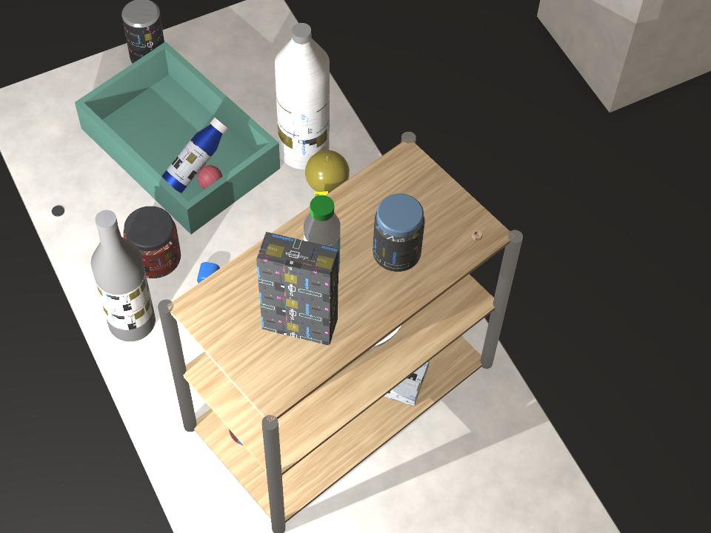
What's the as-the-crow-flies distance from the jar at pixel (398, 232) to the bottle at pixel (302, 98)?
About 0.53 m.
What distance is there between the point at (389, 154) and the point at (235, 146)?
~0.53 m
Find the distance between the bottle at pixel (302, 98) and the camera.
Roughly 2.14 m from the viewpoint.
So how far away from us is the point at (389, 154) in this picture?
About 1.87 m.
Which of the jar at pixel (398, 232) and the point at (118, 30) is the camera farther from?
It would be the point at (118, 30).
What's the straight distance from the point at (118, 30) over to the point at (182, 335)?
Around 1.35 m, point to point.
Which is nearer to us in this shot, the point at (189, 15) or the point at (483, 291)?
The point at (483, 291) is nearer the lens.
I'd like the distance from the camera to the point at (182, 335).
Its depth is about 2.14 m.
